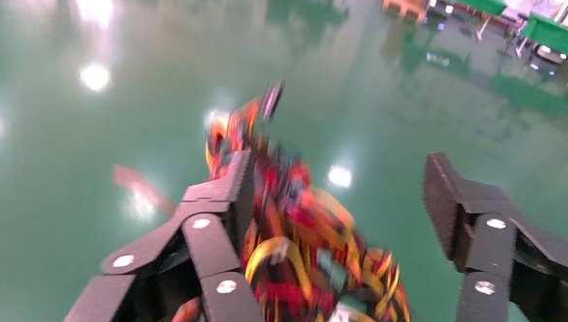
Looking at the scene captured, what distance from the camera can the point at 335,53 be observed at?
3.512 m

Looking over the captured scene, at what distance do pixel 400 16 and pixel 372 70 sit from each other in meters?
2.055

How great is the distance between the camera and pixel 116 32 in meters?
2.621

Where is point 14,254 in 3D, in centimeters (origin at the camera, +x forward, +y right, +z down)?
(130.3, -79.8, 27.9)

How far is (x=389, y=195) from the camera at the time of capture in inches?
86.71

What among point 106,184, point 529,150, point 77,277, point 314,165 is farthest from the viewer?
point 529,150

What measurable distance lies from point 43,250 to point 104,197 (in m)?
0.288

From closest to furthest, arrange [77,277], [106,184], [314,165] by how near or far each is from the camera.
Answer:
[77,277]
[106,184]
[314,165]

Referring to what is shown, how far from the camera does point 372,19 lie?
4.644 m

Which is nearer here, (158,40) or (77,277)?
(77,277)

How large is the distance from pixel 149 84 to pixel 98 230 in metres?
1.052

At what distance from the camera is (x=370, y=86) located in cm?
318.5

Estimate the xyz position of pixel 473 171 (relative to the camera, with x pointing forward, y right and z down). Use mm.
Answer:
(2628, 1220, 66)

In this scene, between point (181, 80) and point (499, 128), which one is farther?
point (499, 128)

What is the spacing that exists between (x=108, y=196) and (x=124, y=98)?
695 mm

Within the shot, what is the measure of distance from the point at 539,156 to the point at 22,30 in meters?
3.516

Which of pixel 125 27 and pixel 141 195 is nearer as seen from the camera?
pixel 141 195

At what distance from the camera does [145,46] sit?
258.6cm

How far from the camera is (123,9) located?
114.70 inches

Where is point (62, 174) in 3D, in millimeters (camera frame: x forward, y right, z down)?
(1606, -818, 47)

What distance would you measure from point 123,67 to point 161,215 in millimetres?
1132

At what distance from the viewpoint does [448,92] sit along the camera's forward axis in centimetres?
357.3

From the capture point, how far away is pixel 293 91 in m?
2.792
